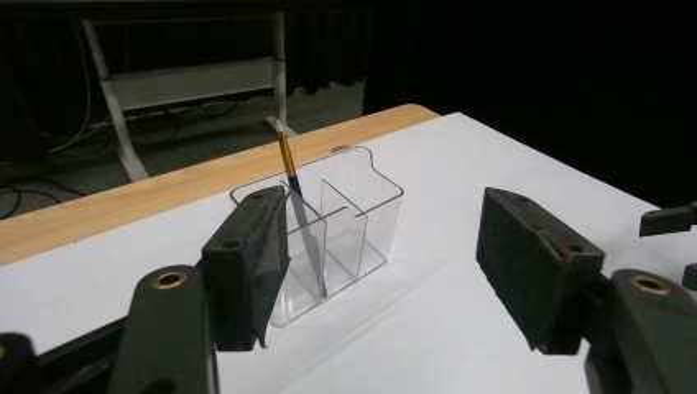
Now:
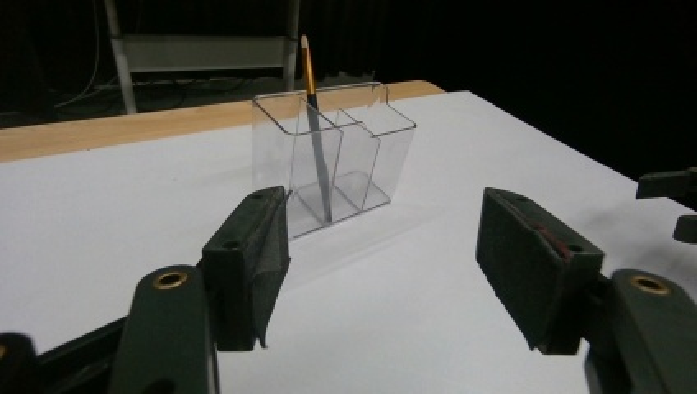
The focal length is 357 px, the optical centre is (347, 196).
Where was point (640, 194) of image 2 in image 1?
[643, 232]
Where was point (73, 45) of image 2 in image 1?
[64, 89]
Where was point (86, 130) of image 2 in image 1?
[74, 212]
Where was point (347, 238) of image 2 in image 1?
[345, 313]
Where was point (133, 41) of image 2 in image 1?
[123, 80]
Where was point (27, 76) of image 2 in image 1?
[21, 127]
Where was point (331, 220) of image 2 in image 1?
[326, 295]
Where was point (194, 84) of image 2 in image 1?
[188, 112]
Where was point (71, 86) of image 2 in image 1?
[66, 128]
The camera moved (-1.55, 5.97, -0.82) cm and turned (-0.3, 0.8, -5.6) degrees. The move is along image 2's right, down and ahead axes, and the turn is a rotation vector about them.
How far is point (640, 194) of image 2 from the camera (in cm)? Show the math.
In image 1: (643, 232)
Lens distortion: small
Without the rotation = (643, 232) rotated by (0.3, -0.8, 5.6) degrees = (630, 258)
Shift in y = 258 - 194 = 64 px
Pixels from centre = 258 - 196 = 62 px
Depth = (focal length * move down - pixels from centre * move ahead) / shift = (357 * 5.97 - 62 * (-0.82)) / 64 = (2131.29 - (-50.84)) / 64 = 2182.13 / 64 = 34.1 cm
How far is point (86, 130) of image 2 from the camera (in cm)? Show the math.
In image 1: (74, 212)
Lens distortion: small
Without the rotation = (74, 212) rotated by (0.3, -0.8, 5.6) degrees = (66, 183)
Shift in y = 183 - 130 = 53 px
Pixels from centre = 183 - 196 = -13 px
Depth = (focal length * move down - pixels from centre * move ahead) / shift = (357 * 5.97 - (-13) * (-0.82)) / 53 = (2131.29 - 10.66) / 53 = 2120.63 / 53 = 40.0 cm
